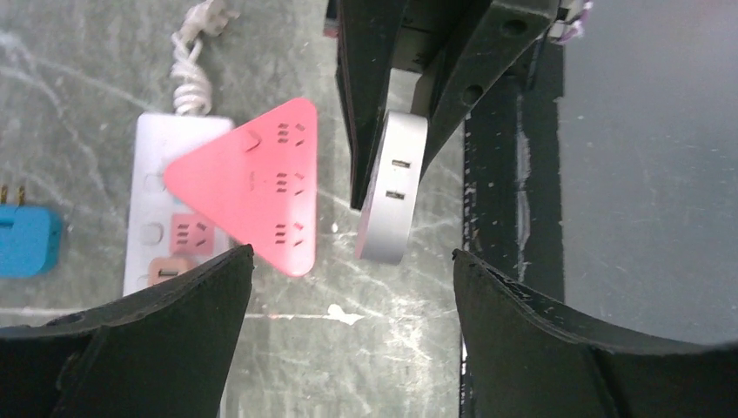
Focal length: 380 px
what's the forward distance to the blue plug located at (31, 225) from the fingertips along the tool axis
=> 9.6 cm
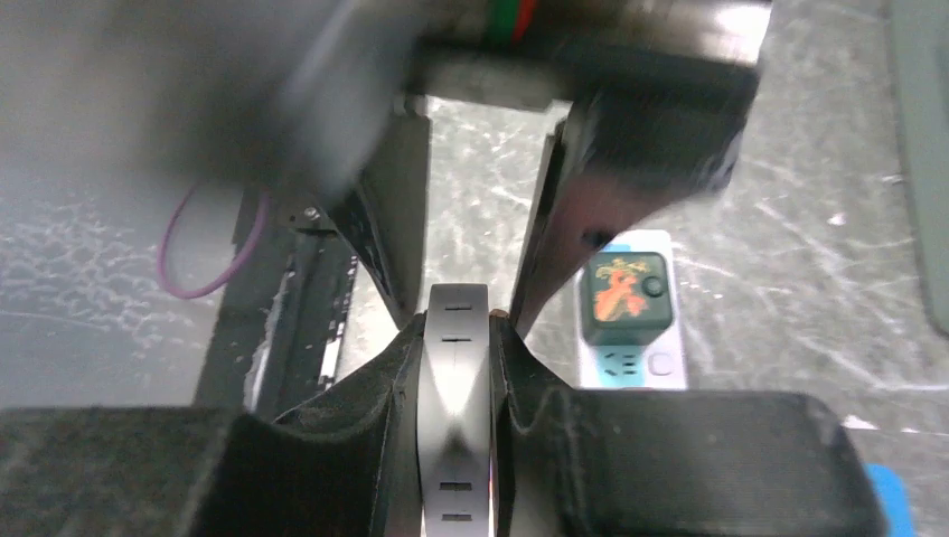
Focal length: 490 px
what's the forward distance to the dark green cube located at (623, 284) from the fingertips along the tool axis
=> 12.4 cm
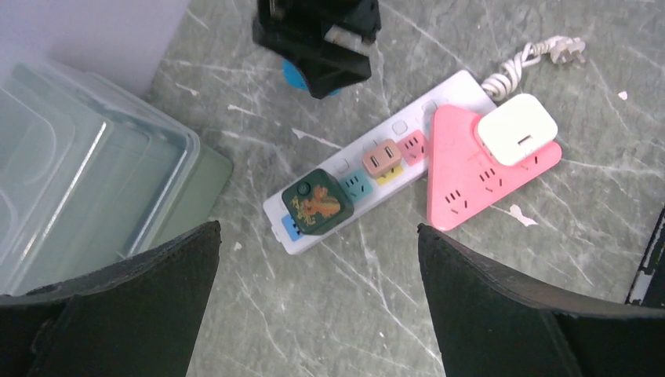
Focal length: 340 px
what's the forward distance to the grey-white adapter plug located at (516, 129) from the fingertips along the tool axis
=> 17.6 cm
